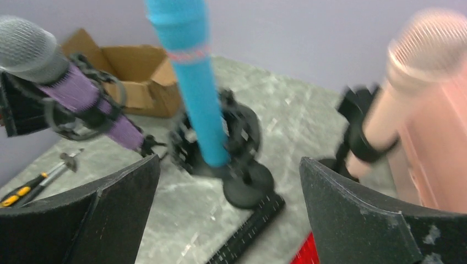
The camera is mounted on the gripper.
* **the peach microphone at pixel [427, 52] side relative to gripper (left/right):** right
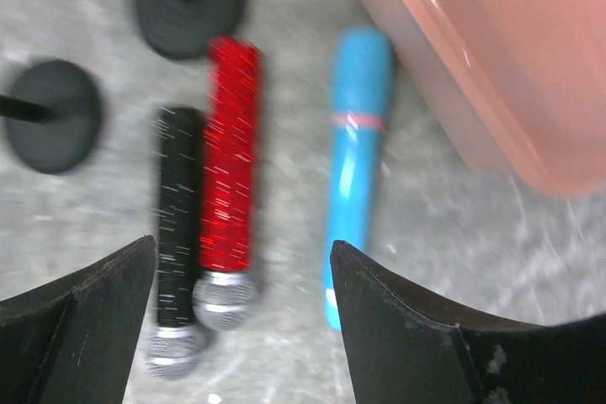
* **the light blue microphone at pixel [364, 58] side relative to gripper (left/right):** right
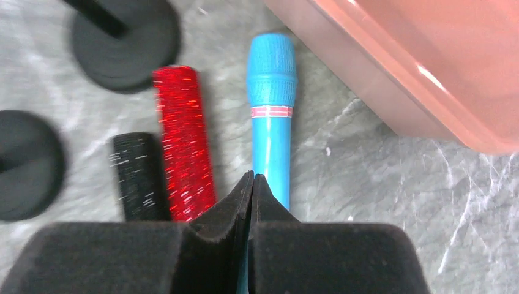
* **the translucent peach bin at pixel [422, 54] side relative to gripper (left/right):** right
